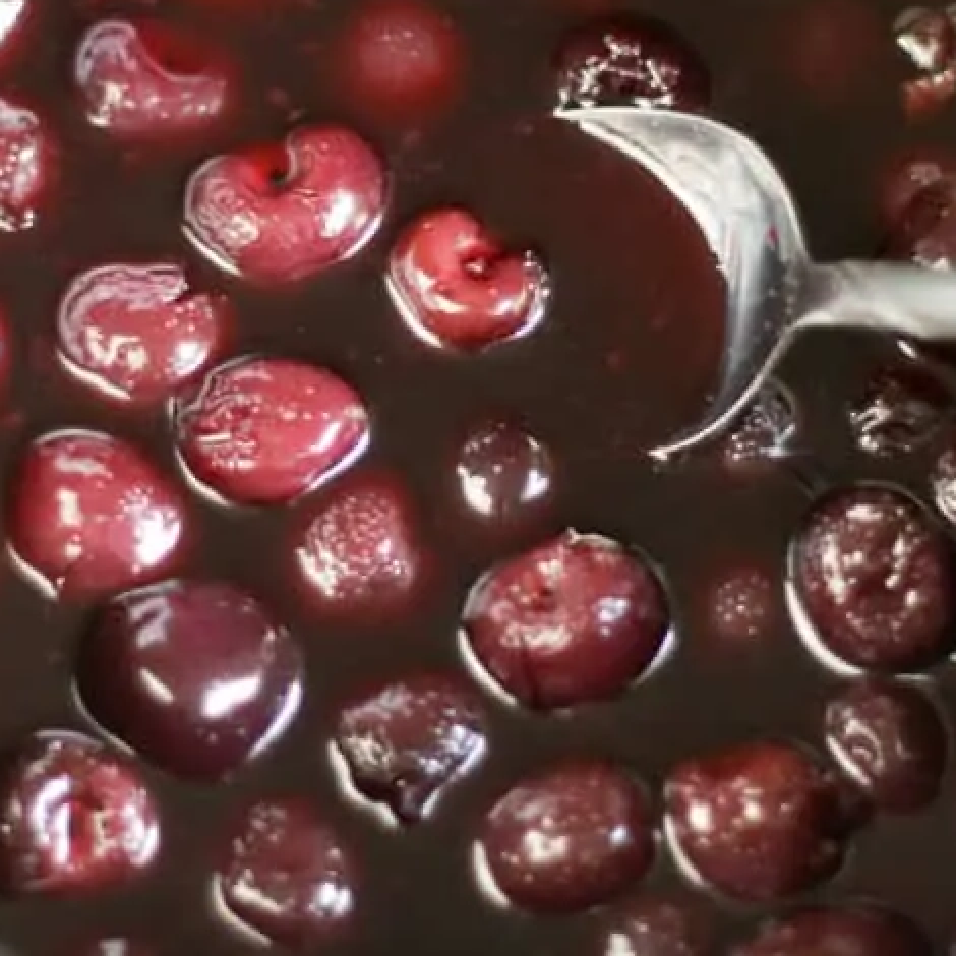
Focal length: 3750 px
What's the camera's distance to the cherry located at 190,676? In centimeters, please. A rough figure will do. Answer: 38
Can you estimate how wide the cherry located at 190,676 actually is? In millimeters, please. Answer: 22
